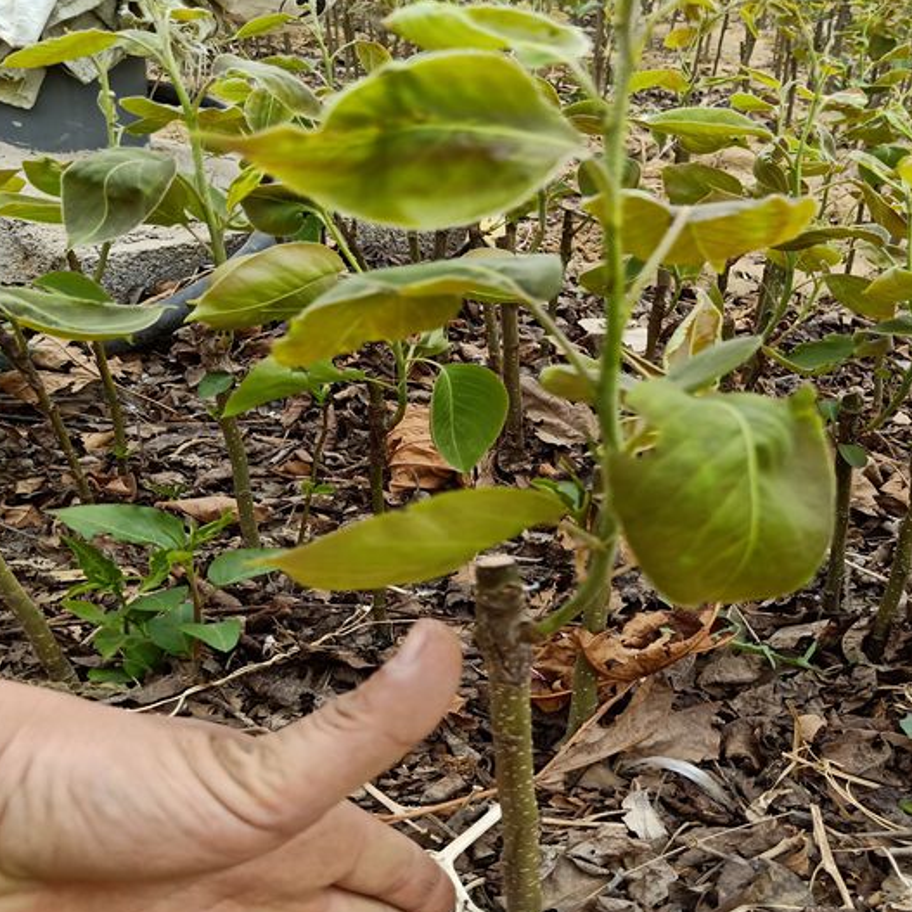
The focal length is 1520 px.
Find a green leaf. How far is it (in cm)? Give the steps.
Pixel: (426, 144)
Edges: (253, 161), (571, 127)
Span in the image = √((571 - 253)² + (161 - 127)²) = 320 px
Real span ≈ 9.3 cm
Depth = focal length × real span / span in the image = 1520 × 9.3 / 320 = 44.2 cm
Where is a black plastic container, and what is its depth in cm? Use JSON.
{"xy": [52, 111], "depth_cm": 172.2}
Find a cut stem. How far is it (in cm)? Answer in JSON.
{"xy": [511, 729], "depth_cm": 56.2}
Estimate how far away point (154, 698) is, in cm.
76.4
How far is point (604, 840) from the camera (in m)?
0.70
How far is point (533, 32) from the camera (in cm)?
46.3
